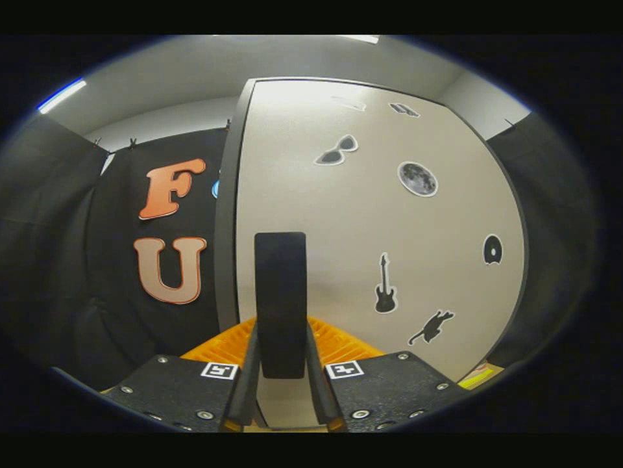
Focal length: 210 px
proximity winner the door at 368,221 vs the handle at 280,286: handle
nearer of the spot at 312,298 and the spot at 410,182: spot at 312,298
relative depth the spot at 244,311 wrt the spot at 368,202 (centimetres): -3.7
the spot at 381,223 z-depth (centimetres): 18.1
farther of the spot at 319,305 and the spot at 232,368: spot at 319,305
